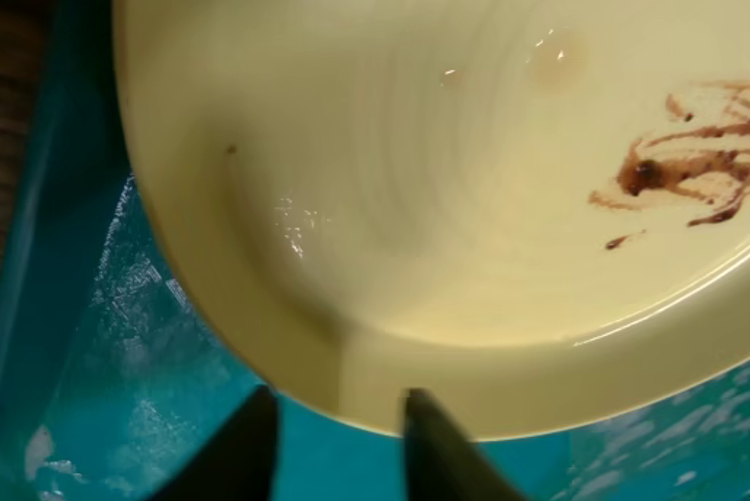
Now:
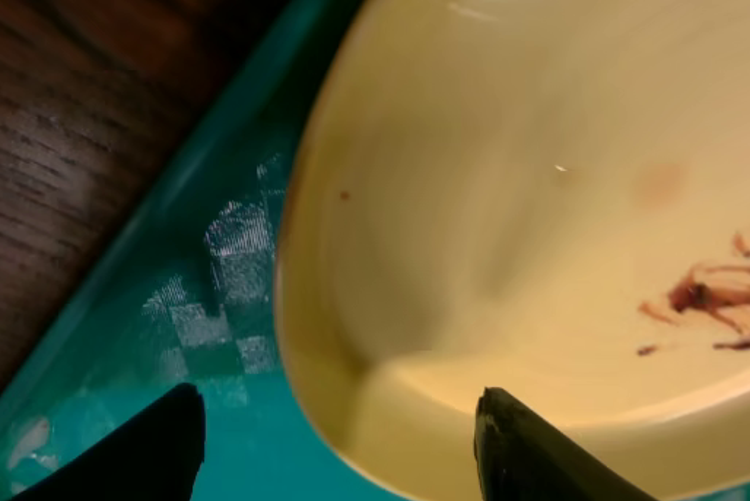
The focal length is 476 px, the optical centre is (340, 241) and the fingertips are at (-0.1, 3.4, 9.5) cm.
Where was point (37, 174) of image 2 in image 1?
out of view
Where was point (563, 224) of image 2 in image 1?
[474, 129]
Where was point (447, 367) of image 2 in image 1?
[422, 306]
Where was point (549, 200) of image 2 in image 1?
[445, 108]
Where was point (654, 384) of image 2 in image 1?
[638, 276]
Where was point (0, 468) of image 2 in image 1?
[22, 479]
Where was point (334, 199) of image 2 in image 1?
[222, 157]
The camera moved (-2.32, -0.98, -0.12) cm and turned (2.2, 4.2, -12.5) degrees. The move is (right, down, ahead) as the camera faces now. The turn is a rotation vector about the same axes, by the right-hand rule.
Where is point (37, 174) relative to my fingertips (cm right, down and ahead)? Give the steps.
Same point in image 1: out of view, so can't triangulate
Depth ≈ 8.5 cm
Right of the camera = (x - centre x) * depth / focal length = (37 - 340) * 8.5 / 476 = -5.4 cm
Down from the camera = (y - centre y) * depth / focal length = (174 - 241) * 8.5 / 476 = -1.2 cm
From the fingertips = (right, down, depth) - fingertips = (-5.4, -1.2, 8.5) - (-0.1, 3.4, 9.5) = (-5.3, -4.6, -1.0) cm
Between the fingers? no
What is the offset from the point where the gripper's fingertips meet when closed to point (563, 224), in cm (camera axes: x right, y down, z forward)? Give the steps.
Same point in image 1: (474, 129)
Lens distortion: small
Without the rotation = (474, 129) rotated by (-2.2, -4.2, 12.5) degrees = (455, 177)
Shift in x = 455 - 563 = -108 px
Pixels from centre = 455 - 340 = 115 px
Depth = (focal length * move right - pixels from centre * move ahead) / shift = (476 * (-2.32) - 115 * (-0.12)) / (-108) = (-1104.32 - (-13.8)) / (-108) = -1090.52 / (-108) = 10.1 cm
Right of the camera = (x - centre x) * depth / focal length = (563 - 340) * 10.1 / 476 = 4.7 cm
Down from the camera = (y - centre y) * depth / focal length = (224 - 241) * 10.1 / 476 = -0.4 cm
From the fingertips = (right, down, depth) - fingertips = (4.7, -0.4, 10.1) - (-0.1, 3.4, 9.5) = (4.8, -3.8, 0.6) cm
Between the fingers? no
